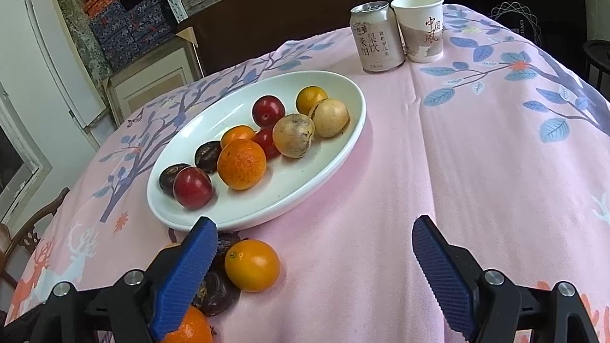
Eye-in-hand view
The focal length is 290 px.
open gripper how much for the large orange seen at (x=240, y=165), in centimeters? Best guess: 4.7 centimeters.
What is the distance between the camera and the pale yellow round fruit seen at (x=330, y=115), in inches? Looks like 10.8 inches.
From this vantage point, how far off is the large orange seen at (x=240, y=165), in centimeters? About 24.3 centimeters.
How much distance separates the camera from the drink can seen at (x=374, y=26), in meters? Around 0.343 meters.
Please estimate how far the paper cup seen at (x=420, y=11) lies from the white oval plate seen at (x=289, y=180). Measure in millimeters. approx 255 millimeters
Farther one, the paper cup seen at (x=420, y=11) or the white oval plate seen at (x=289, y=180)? The paper cup sits farther back.
